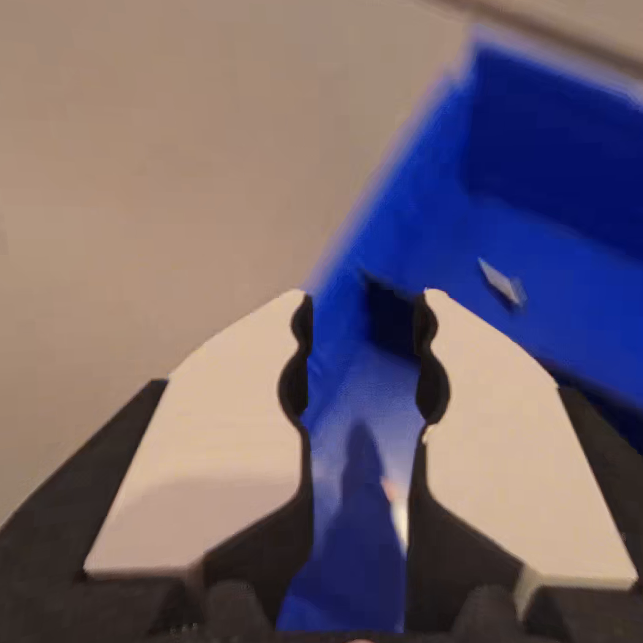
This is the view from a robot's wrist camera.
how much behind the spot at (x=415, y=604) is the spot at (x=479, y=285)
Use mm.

82 mm.

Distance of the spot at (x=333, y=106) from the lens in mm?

383 mm.

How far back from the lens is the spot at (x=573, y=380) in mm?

212 mm.

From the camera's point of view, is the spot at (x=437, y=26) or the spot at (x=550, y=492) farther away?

The spot at (x=437, y=26).

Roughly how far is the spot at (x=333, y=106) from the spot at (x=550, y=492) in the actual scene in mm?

367 mm.

